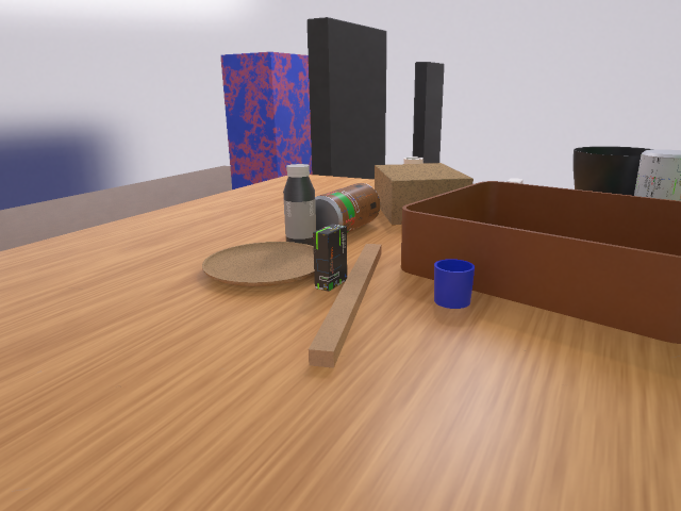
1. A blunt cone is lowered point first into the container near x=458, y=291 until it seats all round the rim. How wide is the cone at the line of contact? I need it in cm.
3.5
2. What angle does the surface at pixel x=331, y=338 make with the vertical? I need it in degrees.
90
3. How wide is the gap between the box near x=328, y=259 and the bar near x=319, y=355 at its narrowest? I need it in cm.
0.6
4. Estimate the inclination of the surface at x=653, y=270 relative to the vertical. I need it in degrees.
0
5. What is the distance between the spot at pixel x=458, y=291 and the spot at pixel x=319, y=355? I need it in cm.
16.7
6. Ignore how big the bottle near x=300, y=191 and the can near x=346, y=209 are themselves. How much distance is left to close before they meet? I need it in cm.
0.6
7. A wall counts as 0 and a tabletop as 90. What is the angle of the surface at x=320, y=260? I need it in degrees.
0
